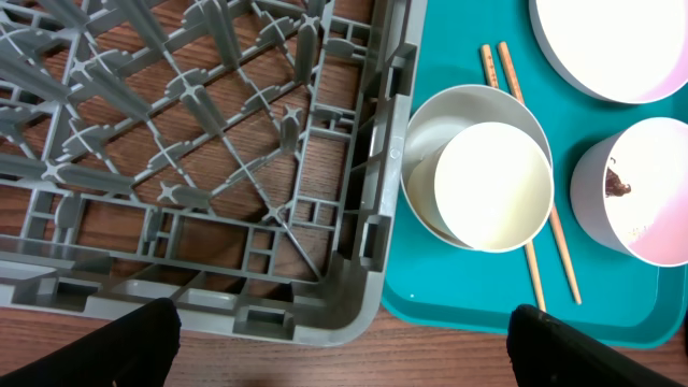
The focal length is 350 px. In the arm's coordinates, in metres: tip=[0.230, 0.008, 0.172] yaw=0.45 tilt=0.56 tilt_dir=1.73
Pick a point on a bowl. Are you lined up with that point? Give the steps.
Bowl: at (629, 181)
Where the gripper would land: (302, 256)
Error right in the picture ≈ 0.282 m
Error up in the picture ≈ 0.065 m
Picture right, in the arm's axes = (cos(yaw), sin(yaw)) = (cos(0.45), sin(0.45)) = (0.900, 0.435)
Picture up, in the arm's axes = (-sin(yaw), cos(yaw)) = (-0.435, 0.900)
Move = error right * picture right + error up * picture up = 0.282 * (0.900, 0.435) + 0.065 * (-0.435, 0.900) = (0.226, 0.181) m
Target = tip + move = (0.230, 0.008) + (0.226, 0.181) = (0.456, 0.189) m
Length of the move = sqrt(0.226^2 + 0.181^2) = 0.290 m
Lined up (within 0.02 m)? 0.290 >= 0.02, so no
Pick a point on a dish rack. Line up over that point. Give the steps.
Dish rack: at (68, 277)
Where the gripper would land: (302, 256)
Error right in the picture ≈ -0.122 m
Error up in the picture ≈ -0.004 m
Picture right, in the arm's axes = (cos(yaw), sin(yaw)) = (cos(0.45), sin(0.45)) = (0.900, 0.435)
Picture up, in the arm's axes = (-sin(yaw), cos(yaw)) = (-0.435, 0.900)
Move = error right * picture right + error up * picture up = -0.122 * (0.900, 0.435) + (-0.004) * (-0.435, 0.900) = (-0.108, -0.057) m
Target = tip + move = (0.230, 0.008) + (-0.108, -0.057) = (0.122, -0.049) m
Length of the move = sqrt((-0.108)^2 + (-0.057)^2) = 0.122 m
Lined up before the move (within 0.02 m)? 0.122 >= 0.02, so no
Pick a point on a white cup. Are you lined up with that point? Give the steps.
White cup: at (481, 183)
Where the gripper would land: (302, 256)
Error right in the picture ≈ 0.098 m
Error up in the picture ≈ 0.049 m
Picture right, in the arm's axes = (cos(yaw), sin(yaw)) = (cos(0.45), sin(0.45)) = (0.900, 0.435)
Picture up, in the arm's axes = (-sin(yaw), cos(yaw)) = (-0.435, 0.900)
Move = error right * picture right + error up * picture up = 0.098 * (0.900, 0.435) + 0.049 * (-0.435, 0.900) = (0.067, 0.087) m
Target = tip + move = (0.230, 0.008) + (0.067, 0.087) = (0.297, 0.095) m
Length of the move = sqrt(0.067^2 + 0.087^2) = 0.110 m
Lined up (within 0.02 m)? 0.110 >= 0.02, so no
